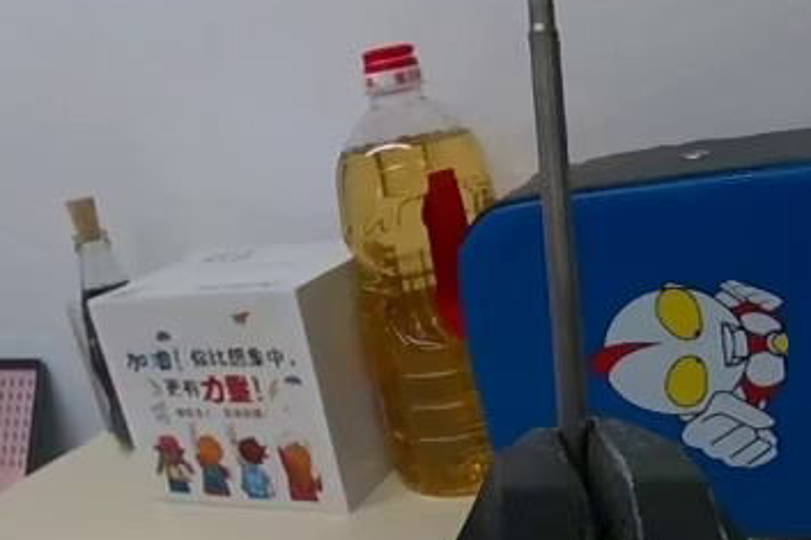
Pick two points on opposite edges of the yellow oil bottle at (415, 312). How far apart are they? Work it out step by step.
True size ~ 26.3 cm
Edge pixels: (415, 54), (415, 490)
Size in pixels = 490 - 54 = 436 px
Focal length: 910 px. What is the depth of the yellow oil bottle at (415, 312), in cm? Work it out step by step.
Depth = focal length * true size / size in pixels = 910 * 26.3 / 436 = 54.9 cm
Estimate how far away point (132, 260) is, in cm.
74.5
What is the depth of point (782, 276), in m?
0.398
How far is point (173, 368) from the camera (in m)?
0.575
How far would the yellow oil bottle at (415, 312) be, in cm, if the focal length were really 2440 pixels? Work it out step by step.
Depth = focal length * true size / size in pixels = 2440 * 26.3 / 436 = 147.2 cm
